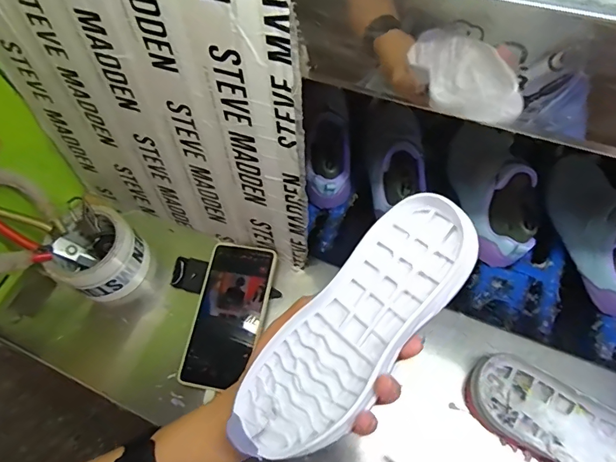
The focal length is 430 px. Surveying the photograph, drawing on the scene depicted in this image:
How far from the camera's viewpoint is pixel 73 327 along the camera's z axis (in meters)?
0.693

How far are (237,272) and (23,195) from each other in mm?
258

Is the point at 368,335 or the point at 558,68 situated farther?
the point at 558,68

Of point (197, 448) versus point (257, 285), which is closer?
point (197, 448)

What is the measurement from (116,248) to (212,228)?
11.8 centimetres

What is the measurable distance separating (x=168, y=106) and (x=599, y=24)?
509 mm

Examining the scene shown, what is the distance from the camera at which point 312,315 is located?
319 millimetres

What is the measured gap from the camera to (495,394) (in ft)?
1.392

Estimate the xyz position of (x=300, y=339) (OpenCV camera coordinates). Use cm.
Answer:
(-0.5, 8.1, 32.0)

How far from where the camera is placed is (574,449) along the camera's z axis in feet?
1.303

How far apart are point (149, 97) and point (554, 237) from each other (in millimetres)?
501

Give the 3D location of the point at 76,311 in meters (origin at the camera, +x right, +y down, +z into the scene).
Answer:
(-0.375, 0.130, 0.696)

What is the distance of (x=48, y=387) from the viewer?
1.229 m

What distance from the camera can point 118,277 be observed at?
499mm

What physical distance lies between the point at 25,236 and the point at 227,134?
29.9 cm

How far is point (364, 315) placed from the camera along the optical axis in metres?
0.299

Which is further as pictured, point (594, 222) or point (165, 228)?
point (165, 228)

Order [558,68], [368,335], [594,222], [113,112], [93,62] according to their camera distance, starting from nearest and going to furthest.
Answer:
[368,335], [93,62], [113,112], [594,222], [558,68]

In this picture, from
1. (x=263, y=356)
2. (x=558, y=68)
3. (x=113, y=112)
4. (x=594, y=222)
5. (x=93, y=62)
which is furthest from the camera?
(x=558, y=68)

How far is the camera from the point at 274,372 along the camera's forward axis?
32.2 cm

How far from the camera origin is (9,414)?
122.6 cm

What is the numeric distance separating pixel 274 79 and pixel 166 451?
0.295 meters

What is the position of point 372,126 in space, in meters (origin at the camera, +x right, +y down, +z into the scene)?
(0.091, -0.148, 0.607)
